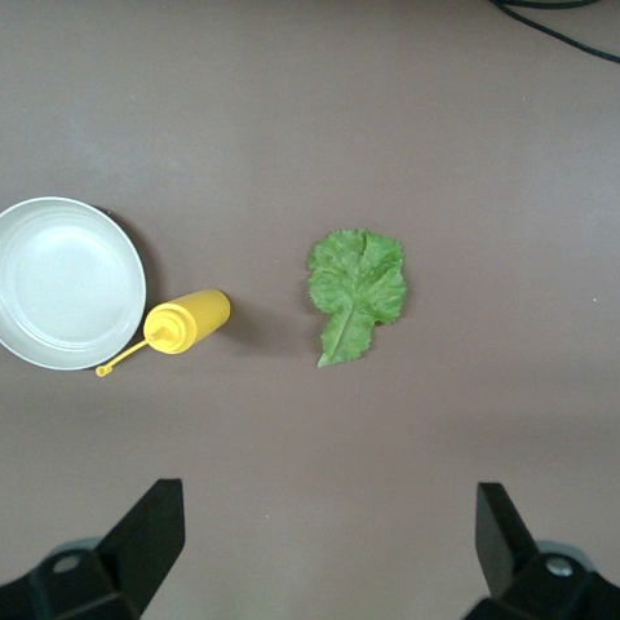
Is the gripper situated to the left of the yellow squeeze bottle at pixel x=181, y=322? Reply YES or NO.
NO.
Please say whether the green lettuce leaf at pixel x=357, y=283 appears left or right of the yellow squeeze bottle at pixel x=181, y=322 in the photo.
Right.
In the image, which vertical direction moves the gripper toward the yellow squeeze bottle at pixel x=181, y=322?
Up.
Which vertical direction in the image takes the gripper toward the green lettuce leaf at pixel x=357, y=283, down or up?
Up.
would the gripper's fingertips end up beyond the green lettuce leaf at pixel x=357, y=283 after going 69 cm forward? Reply YES or NO.
YES.
